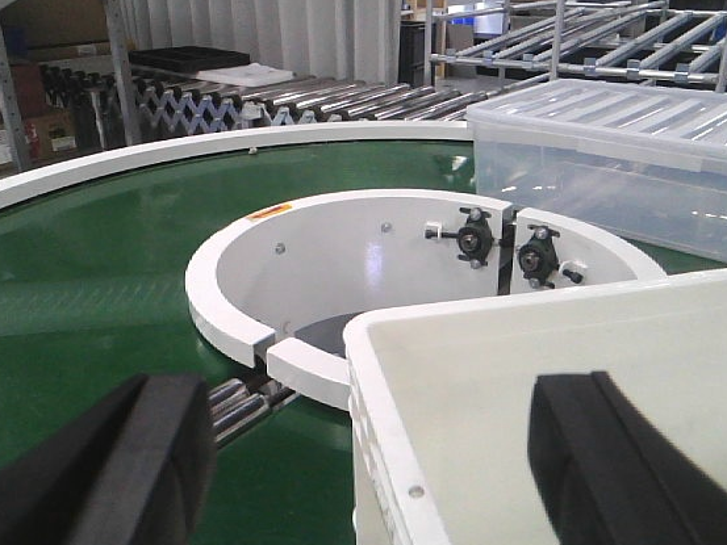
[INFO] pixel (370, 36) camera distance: 8.9 feet
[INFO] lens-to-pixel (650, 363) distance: 1.4 feet
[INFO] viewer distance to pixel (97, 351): 2.6 feet
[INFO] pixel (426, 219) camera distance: 3.8 feet
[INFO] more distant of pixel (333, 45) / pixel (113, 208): Pixel (333, 45)
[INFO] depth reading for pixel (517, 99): 4.0 feet
